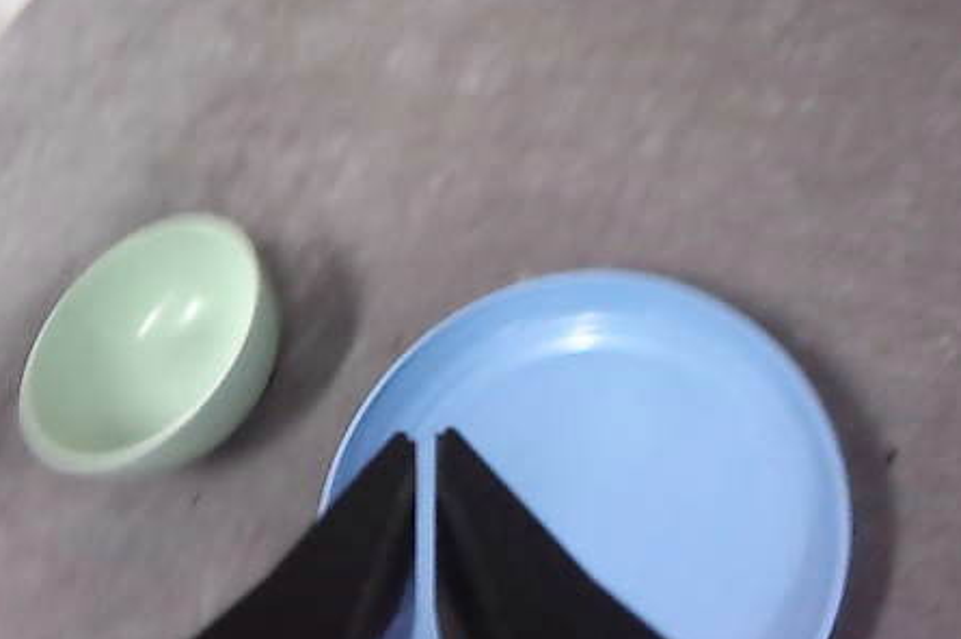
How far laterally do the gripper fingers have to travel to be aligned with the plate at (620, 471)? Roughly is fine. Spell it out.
eight centimetres right
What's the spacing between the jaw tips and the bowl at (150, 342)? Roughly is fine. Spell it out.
forty-four centimetres
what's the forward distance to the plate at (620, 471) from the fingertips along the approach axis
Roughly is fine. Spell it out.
twenty-one centimetres
